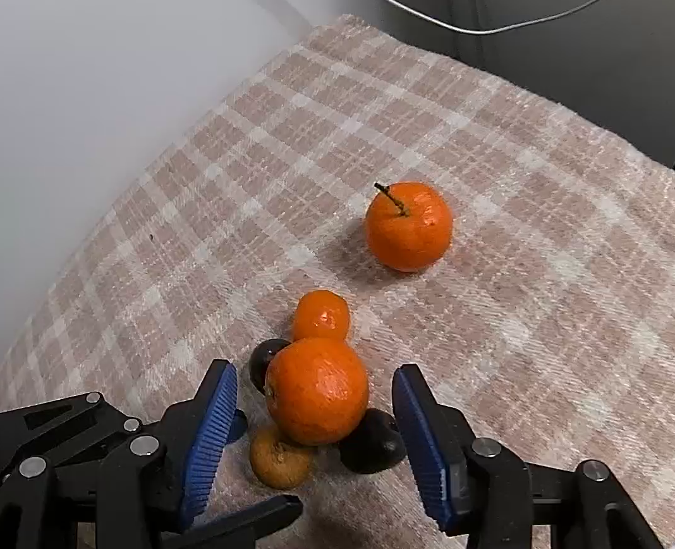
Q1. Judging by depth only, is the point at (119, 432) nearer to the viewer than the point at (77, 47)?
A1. Yes

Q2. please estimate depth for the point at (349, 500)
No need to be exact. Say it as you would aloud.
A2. Thirteen centimetres

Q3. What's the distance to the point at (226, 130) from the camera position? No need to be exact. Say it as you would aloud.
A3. Twenty-five centimetres

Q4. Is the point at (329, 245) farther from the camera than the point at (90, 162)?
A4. No

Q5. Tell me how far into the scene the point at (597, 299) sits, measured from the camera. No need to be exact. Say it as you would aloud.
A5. Fourteen centimetres

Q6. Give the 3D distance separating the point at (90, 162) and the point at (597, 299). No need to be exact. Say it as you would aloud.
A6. Thirty-two centimetres

